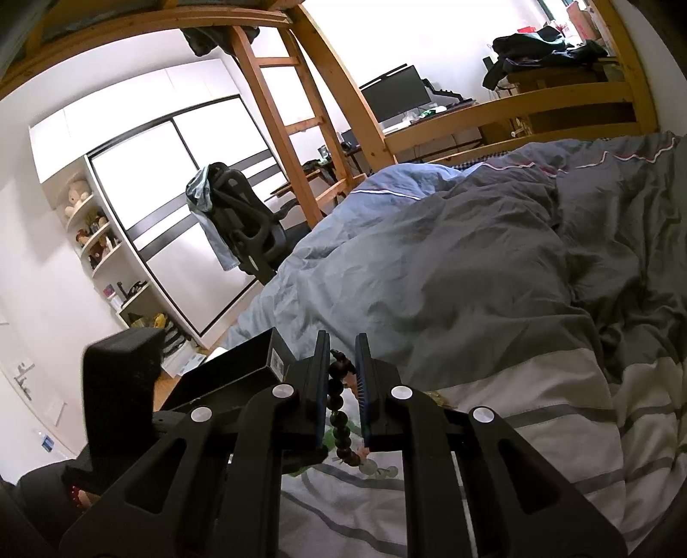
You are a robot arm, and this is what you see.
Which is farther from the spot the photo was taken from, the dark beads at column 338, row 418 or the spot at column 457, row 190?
The spot at column 457, row 190
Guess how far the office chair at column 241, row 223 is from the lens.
153 centimeters
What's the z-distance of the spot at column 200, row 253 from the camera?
201 centimeters
